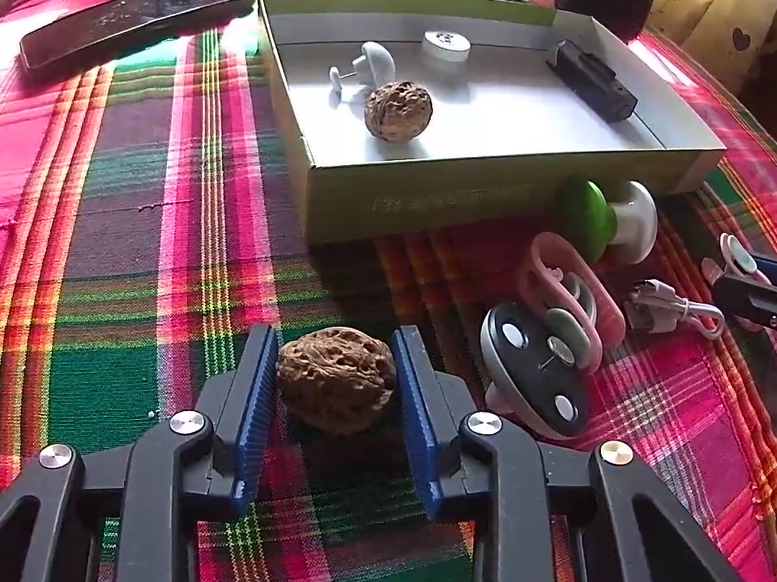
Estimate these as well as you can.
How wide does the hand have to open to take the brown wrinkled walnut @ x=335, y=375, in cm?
2.9 cm or so.
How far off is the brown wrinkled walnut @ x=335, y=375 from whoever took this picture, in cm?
I'd say 9.6 cm.
